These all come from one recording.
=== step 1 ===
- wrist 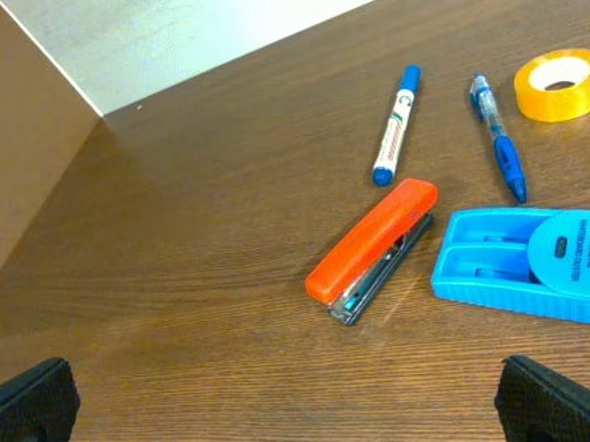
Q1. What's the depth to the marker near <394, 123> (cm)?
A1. It's about 34.3 cm away.

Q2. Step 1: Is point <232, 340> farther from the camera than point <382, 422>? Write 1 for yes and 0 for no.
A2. 1

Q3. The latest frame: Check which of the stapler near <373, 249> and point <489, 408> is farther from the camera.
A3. The stapler near <373, 249> sits farther back.

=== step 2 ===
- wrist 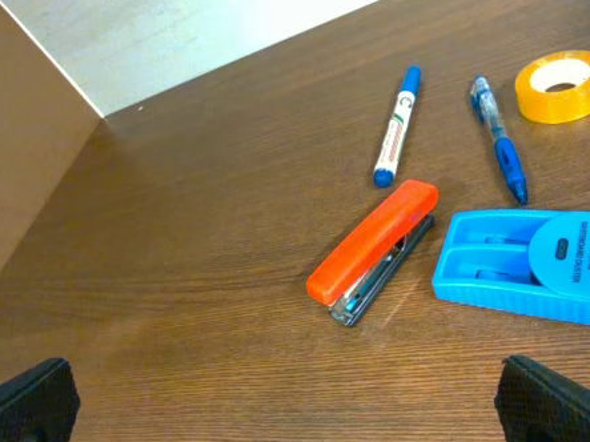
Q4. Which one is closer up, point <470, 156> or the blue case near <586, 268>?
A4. Pretty sure it's the blue case near <586, 268>.

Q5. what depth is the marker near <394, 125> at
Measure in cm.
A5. Looks like 34.4 cm.

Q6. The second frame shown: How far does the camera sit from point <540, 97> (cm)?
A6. I'd say 29.3 cm.

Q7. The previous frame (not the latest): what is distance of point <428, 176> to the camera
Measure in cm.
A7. It's 31.3 cm away.

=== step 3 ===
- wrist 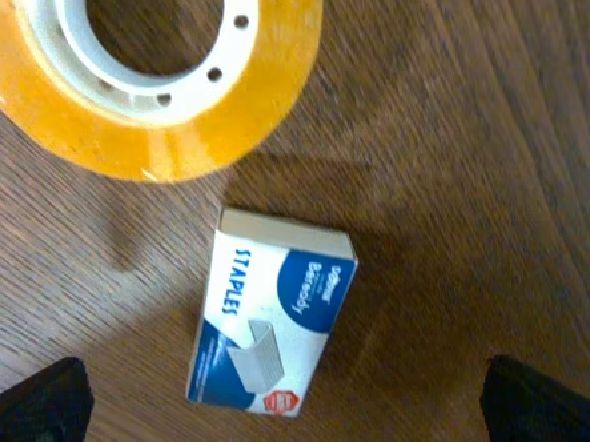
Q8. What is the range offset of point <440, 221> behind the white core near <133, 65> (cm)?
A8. 2.4 cm farther.

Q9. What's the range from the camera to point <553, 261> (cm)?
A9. 11.9 cm from the camera.

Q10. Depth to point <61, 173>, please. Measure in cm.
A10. 9.5 cm, roughly.

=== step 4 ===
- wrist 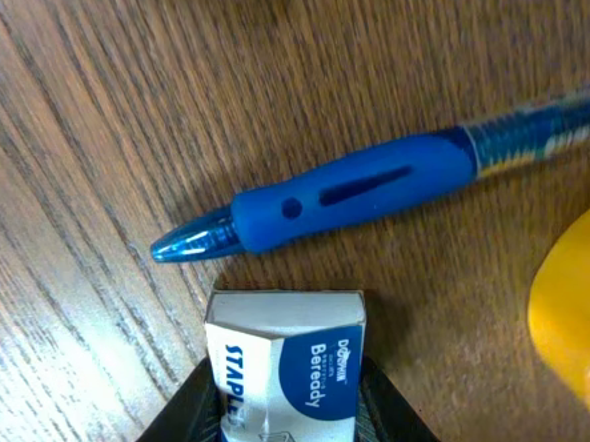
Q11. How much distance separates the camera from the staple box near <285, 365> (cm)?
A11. It's 7.6 cm away.

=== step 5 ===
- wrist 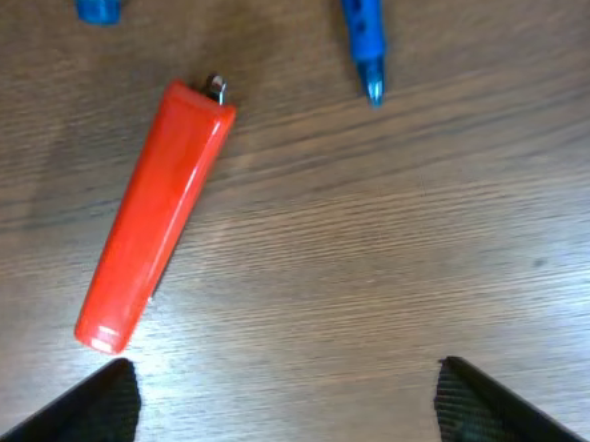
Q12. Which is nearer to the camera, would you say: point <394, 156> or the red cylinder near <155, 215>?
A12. That's the red cylinder near <155, 215>.

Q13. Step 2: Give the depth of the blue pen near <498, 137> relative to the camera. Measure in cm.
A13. Estimated at 29.4 cm.

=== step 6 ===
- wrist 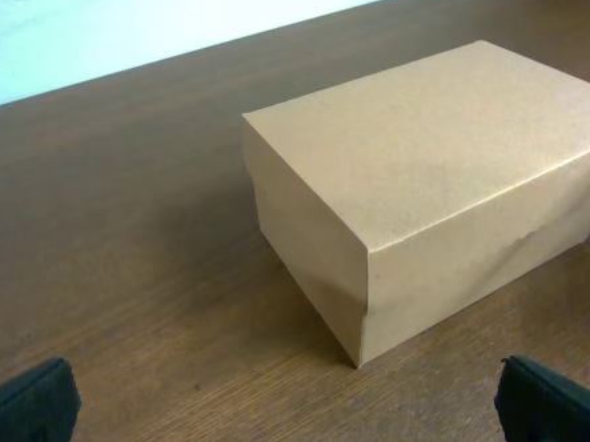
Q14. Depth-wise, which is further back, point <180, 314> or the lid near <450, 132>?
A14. Point <180, 314>, it's more distant.

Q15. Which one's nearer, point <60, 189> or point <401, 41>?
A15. Point <60, 189> is closer.

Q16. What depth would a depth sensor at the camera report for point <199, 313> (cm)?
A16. I'd estimate 28.1 cm.

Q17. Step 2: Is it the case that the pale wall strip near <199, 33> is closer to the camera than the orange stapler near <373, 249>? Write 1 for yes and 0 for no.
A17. 0

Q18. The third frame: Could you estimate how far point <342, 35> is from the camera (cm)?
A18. I'd say 8.7 cm.

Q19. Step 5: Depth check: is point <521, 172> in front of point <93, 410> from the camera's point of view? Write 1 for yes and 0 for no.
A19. 0

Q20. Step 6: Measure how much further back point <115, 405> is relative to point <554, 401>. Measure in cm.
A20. 16.3 cm.

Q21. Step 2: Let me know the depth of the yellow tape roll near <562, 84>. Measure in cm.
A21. The depth is 29.9 cm.

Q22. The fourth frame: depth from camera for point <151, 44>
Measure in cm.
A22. I'd estimate 7.3 cm.

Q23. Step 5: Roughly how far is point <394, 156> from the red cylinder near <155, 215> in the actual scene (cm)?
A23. Estimated: 9.1 cm.

